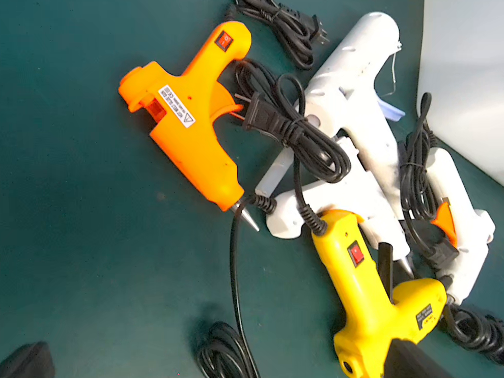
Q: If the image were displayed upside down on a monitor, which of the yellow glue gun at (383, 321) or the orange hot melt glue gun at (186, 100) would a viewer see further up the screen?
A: the yellow glue gun
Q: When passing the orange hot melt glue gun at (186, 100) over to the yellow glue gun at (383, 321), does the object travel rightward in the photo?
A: yes
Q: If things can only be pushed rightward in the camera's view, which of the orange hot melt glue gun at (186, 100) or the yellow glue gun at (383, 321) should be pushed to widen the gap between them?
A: the yellow glue gun
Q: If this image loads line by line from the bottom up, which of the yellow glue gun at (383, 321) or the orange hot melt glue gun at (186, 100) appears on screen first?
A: the yellow glue gun
